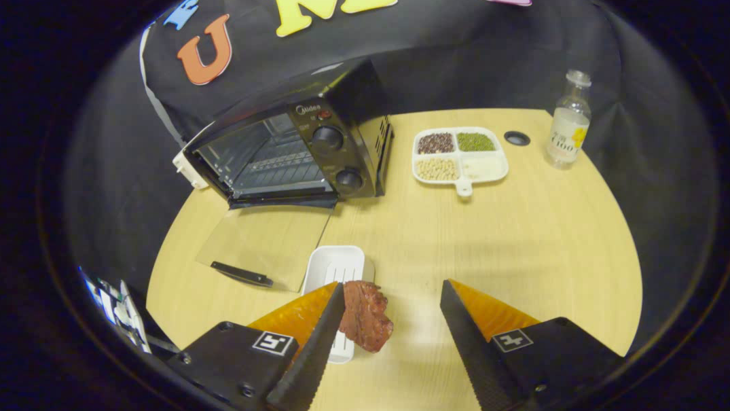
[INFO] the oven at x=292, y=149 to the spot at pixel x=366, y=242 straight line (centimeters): 30.2
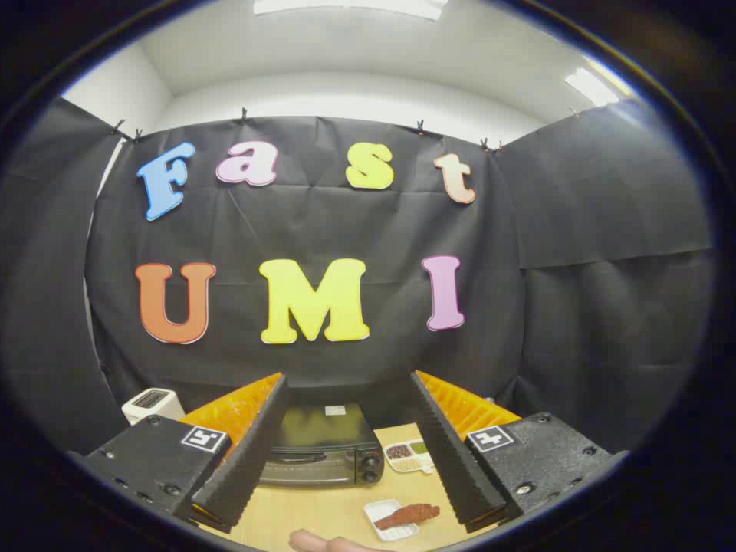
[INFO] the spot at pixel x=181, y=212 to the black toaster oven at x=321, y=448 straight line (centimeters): 92.0
